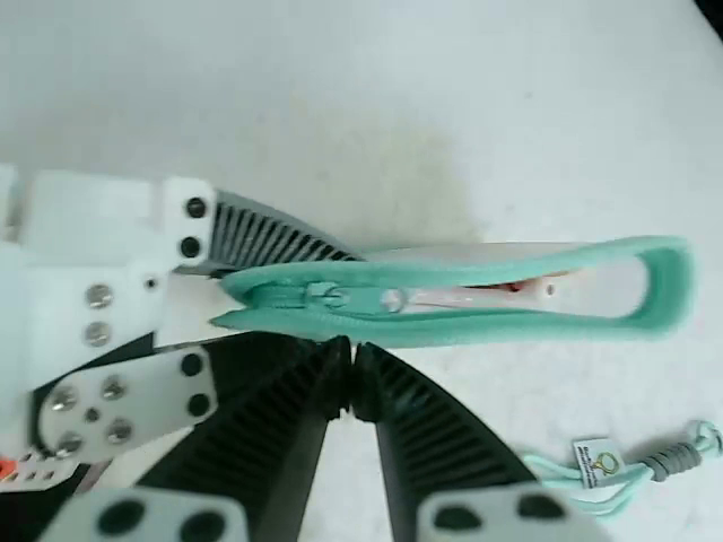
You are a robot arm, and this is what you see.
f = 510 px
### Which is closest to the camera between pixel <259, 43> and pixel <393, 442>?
Pixel <393, 442>

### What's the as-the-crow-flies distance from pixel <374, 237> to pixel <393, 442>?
24.3 cm

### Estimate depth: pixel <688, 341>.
35.1 cm

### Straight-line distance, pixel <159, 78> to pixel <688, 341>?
39.4 cm

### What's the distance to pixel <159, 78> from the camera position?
33.3 cm

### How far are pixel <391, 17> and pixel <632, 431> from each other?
32.3 cm

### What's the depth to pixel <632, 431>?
33.5 cm

